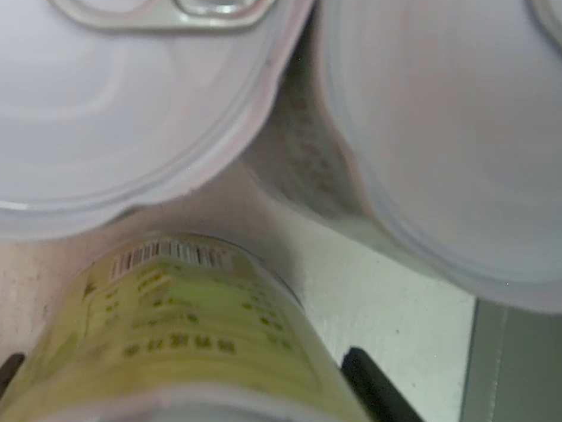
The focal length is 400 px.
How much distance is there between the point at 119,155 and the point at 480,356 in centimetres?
13.1

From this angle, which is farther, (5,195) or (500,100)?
(500,100)

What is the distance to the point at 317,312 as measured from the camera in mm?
131

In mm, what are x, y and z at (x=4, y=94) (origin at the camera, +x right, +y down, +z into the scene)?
(-35, -14, 43)

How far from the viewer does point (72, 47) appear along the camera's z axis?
0.149 ft

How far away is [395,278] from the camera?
138 millimetres

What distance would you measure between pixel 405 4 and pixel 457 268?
0.04m

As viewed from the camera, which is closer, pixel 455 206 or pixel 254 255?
pixel 455 206

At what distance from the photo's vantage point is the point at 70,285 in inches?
4.09

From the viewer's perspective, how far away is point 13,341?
0.332 ft

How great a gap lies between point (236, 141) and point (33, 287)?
0.08 metres

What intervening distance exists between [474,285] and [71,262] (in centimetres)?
9.1

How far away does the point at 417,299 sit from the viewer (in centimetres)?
14.1

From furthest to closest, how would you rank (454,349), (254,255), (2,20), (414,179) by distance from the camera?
(454,349) > (254,255) > (414,179) > (2,20)

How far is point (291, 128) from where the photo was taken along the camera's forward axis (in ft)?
0.23

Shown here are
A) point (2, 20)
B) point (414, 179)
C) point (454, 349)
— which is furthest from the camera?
point (454, 349)

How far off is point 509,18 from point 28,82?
70 millimetres

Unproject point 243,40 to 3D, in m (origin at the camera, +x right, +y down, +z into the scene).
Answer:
(-0.005, -0.022, 0.053)

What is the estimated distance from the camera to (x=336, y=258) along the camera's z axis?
0.13 m

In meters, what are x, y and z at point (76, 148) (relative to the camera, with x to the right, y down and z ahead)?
(-0.027, -0.007, 0.048)

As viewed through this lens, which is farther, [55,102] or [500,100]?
[500,100]

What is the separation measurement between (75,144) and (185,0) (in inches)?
0.92

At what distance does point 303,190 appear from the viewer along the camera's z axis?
0.280 feet
